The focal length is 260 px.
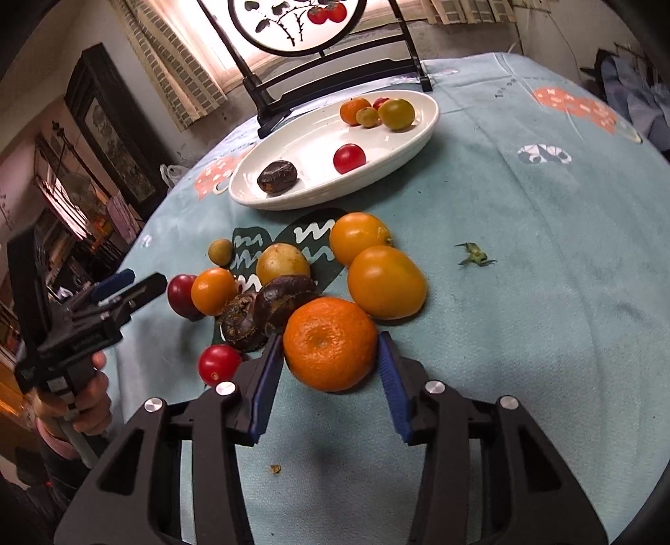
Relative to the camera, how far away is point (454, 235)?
151mm

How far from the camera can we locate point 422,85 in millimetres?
343

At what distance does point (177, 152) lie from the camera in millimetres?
1352

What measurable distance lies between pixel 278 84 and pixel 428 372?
50.62 inches

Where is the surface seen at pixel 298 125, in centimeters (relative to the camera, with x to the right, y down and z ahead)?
(-5.2, -22.9, 34.9)

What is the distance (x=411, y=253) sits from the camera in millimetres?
157

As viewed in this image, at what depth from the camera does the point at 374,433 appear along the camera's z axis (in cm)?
10.4

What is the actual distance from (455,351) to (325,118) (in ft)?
1.203

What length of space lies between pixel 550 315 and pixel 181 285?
26.3 centimetres

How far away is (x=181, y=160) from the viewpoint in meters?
1.399

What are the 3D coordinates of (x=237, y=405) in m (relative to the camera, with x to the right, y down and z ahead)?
(-0.031, 0.042, 0.072)

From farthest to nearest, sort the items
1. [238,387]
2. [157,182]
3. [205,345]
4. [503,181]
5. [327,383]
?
[157,182], [205,345], [503,181], [327,383], [238,387]

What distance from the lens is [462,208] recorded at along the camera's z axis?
0.525ft

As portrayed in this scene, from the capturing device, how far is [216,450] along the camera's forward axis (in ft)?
0.161

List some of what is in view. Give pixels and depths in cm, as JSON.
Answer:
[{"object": "white oval plate", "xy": [302, 138], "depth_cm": 34.6}, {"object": "mandarin", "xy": [330, 343], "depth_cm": 10.8}, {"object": "green stem scrap", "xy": [473, 253], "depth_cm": 13.5}]

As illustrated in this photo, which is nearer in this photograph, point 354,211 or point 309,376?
point 309,376

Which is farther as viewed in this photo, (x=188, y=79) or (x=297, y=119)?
(x=188, y=79)

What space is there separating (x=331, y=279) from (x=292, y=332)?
2.60 inches
